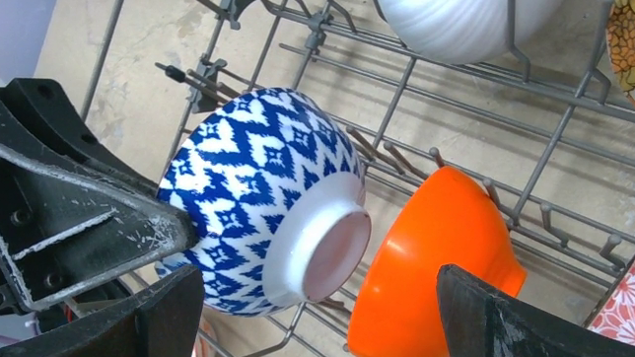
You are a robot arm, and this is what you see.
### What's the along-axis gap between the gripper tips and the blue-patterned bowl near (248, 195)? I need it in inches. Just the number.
1.1

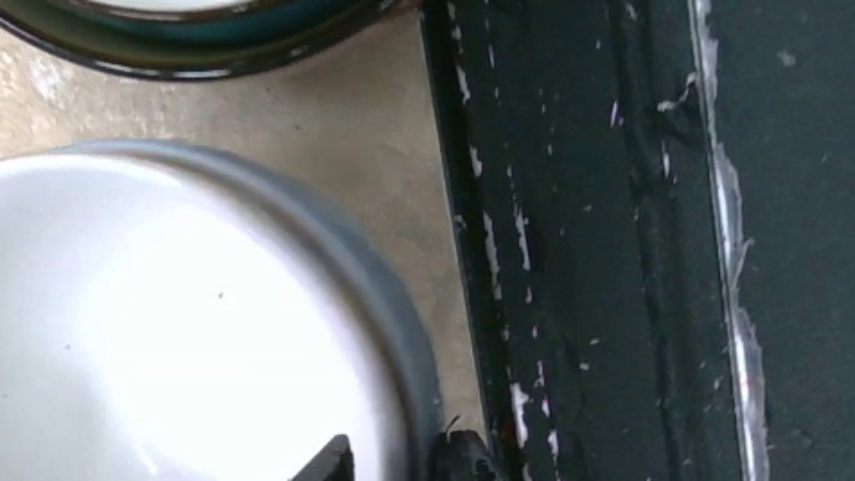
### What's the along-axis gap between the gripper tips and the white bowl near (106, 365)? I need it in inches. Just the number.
1.1

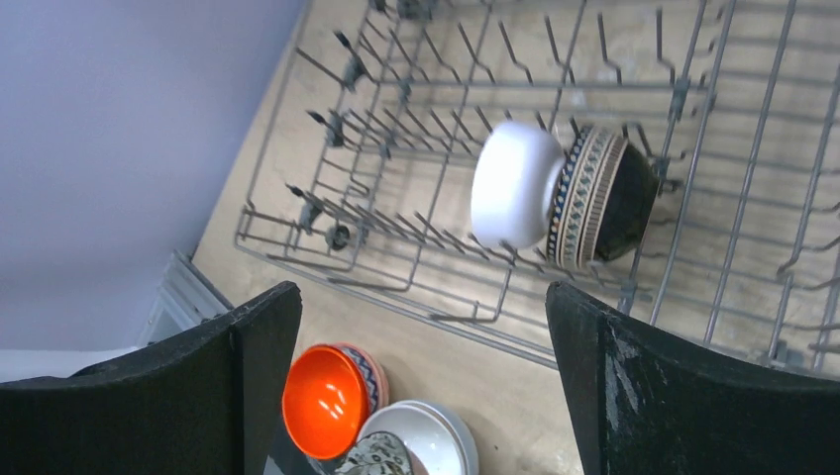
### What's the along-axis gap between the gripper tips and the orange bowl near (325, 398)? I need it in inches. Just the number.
3.3

